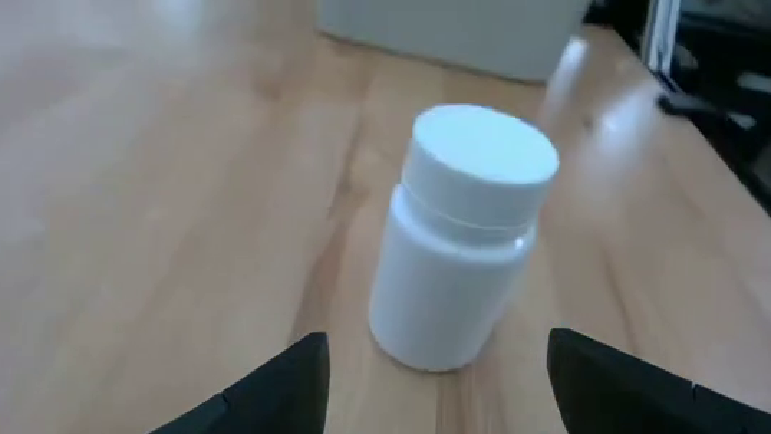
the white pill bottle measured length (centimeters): 8.1
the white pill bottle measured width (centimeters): 3.7
